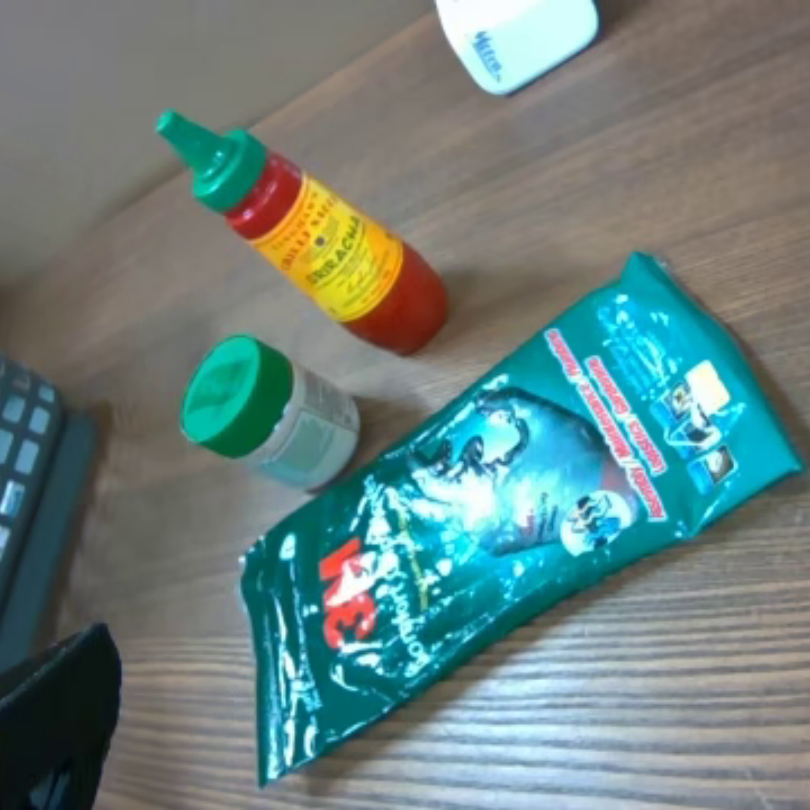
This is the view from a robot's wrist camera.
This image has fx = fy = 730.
Which way the green pouch moves to reach the bottle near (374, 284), left or right in the image: left.
Decreasing the gripper's distance from the green lid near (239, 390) requires a lateral move to the left.
Sliding the bottle over to the green pouch would move it in the image in this vertical direction: down.
